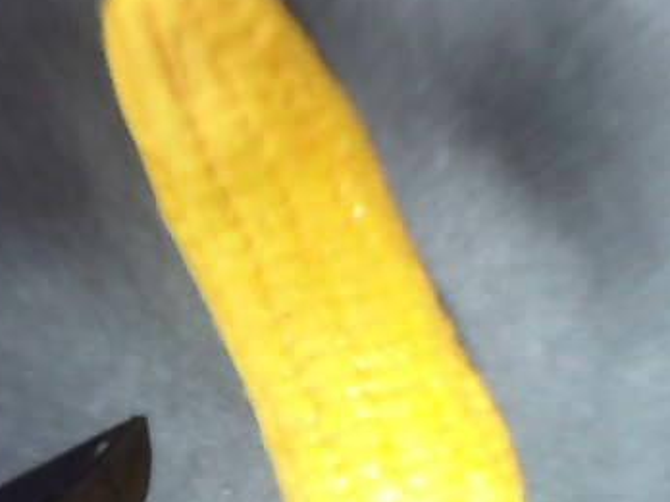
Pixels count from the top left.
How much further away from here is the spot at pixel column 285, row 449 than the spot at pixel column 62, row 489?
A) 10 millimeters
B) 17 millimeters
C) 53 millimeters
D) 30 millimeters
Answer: C
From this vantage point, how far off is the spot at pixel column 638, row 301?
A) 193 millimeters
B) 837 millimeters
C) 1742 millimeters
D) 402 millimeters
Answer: A
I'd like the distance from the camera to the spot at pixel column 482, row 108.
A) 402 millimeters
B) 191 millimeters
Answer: B
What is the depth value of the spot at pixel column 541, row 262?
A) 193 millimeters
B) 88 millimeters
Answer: A
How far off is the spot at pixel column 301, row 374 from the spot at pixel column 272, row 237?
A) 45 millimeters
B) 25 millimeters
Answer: B
